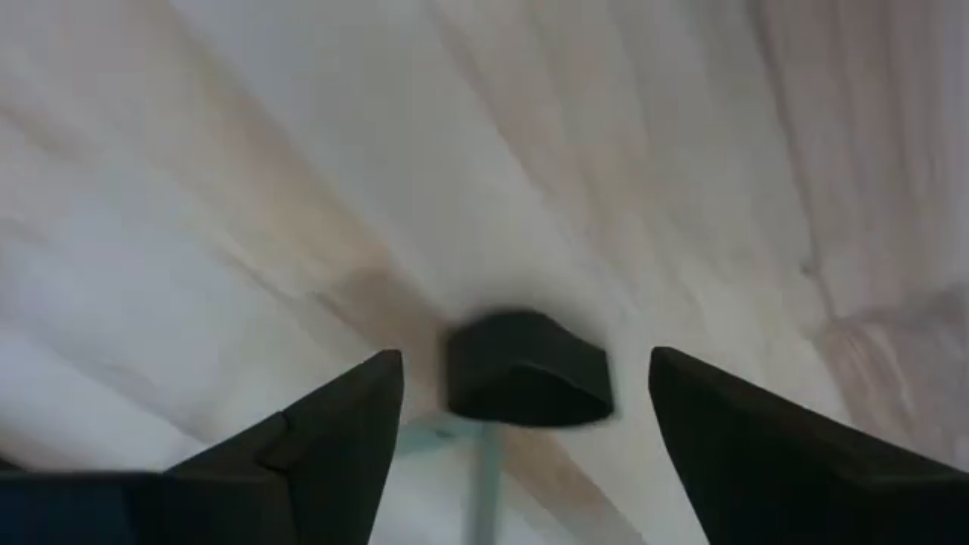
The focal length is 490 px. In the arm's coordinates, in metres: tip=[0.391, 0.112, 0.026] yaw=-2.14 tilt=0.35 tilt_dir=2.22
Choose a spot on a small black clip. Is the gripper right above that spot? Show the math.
Small black clip: pixel (527, 371)
Where the gripper would land: (540, 266)
Error right in the image ≈ -0.002 m
Error up in the image ≈ -0.024 m
Image right, in the arm's axes = (cos(yaw), sin(yaw)) = (cos(-2.14), sin(-2.14)) = (-0.539, -0.842)
Image up, in the arm's axes = (-sin(yaw), cos(yaw)) = (0.842, -0.539)
Move = error right · image right + error up · image up = -0.002 · (-0.539, -0.842) + (-0.024) · (0.842, -0.539) = (-0.019, 0.015) m
Goal = tip + move = (0.391, 0.112) + (-0.019, 0.015) = (0.372, 0.127) m
Distance to move = √((-0.019)² + 0.015²) = 0.024 m
Lined up (within 0.02 m)? 0.024 ≥ 0.02, so no
